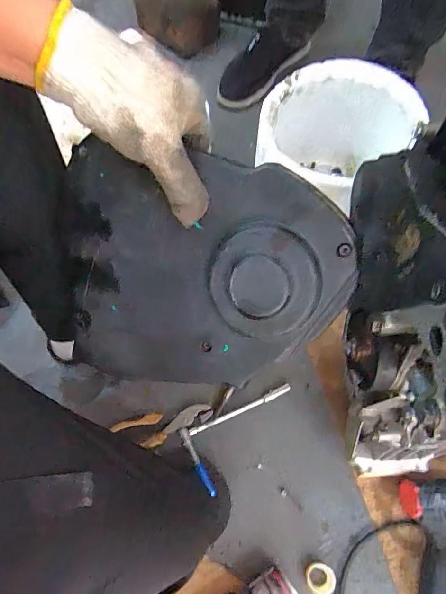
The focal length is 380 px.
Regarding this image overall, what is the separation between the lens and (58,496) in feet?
1.052

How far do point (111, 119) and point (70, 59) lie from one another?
0.041 m

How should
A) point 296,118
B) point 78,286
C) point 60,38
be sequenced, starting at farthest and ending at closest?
point 296,118 > point 78,286 > point 60,38

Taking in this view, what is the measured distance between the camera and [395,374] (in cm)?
43.0

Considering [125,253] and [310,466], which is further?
[310,466]

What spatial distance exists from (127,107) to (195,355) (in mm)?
207

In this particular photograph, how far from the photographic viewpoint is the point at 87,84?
0.284 m

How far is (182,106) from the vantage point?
1.012ft

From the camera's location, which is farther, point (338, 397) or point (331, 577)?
point (338, 397)

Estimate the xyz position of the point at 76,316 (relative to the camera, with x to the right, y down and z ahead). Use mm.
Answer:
(-156, 24, 395)

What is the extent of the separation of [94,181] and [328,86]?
52.1 cm

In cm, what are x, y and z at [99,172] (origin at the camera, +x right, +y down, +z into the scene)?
(-11.0, -10.4, 35.0)

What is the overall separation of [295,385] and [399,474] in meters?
0.217

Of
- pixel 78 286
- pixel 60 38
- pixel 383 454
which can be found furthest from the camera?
pixel 383 454

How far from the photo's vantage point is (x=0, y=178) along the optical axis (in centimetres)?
36.6

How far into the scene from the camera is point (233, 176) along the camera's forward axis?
317mm

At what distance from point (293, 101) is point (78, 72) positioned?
53.6cm

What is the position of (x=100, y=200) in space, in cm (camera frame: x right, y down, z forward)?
(-11.1, -8.3, 35.5)

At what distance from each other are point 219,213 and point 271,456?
0.453 meters

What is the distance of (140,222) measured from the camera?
0.349 metres

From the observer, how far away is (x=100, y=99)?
288mm

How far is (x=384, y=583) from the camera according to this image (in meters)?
0.519

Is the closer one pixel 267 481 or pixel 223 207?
pixel 223 207
